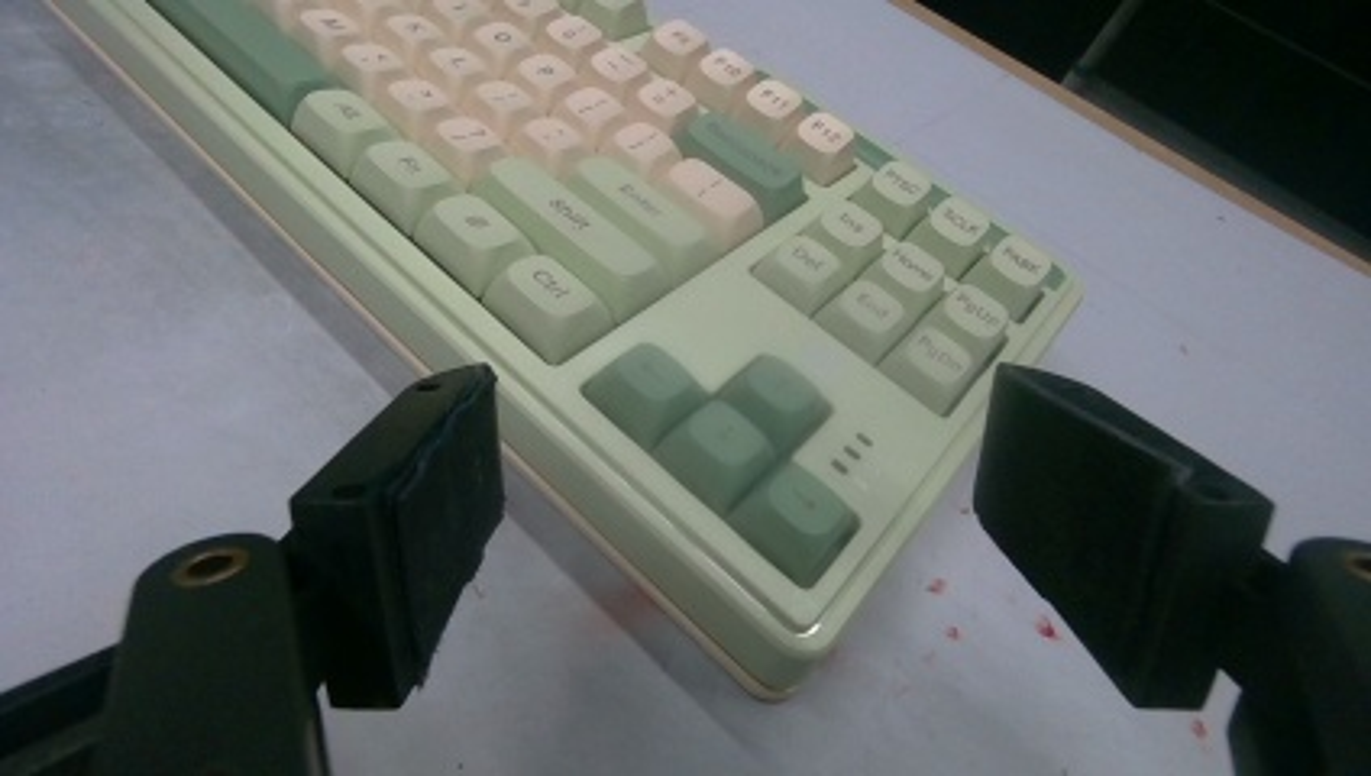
How wide is the Ctrl key at column 554, row 315, for grasping purposes in mm? Answer in JSON. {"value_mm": 22}
